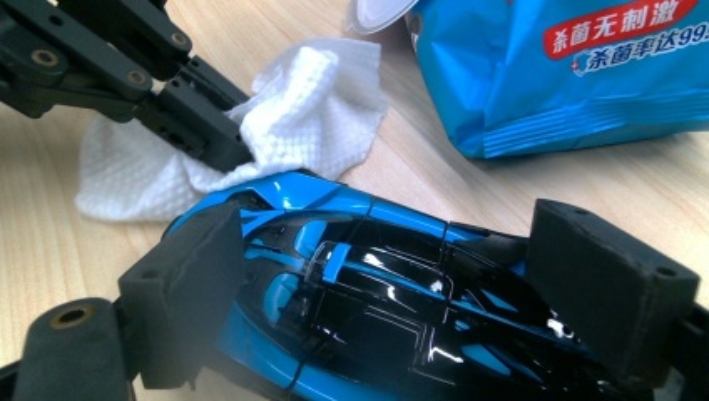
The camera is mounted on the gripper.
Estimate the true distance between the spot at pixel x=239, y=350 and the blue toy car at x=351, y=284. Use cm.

Looks like 3.2 centimetres.

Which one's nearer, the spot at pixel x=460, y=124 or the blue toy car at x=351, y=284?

The blue toy car at x=351, y=284, I think.

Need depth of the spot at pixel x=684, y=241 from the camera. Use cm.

13.3 centimetres.

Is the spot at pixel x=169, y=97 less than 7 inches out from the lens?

Yes

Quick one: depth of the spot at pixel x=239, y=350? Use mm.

Roughly 89 millimetres.

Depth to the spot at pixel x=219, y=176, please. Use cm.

Depth: 13.5 centimetres.

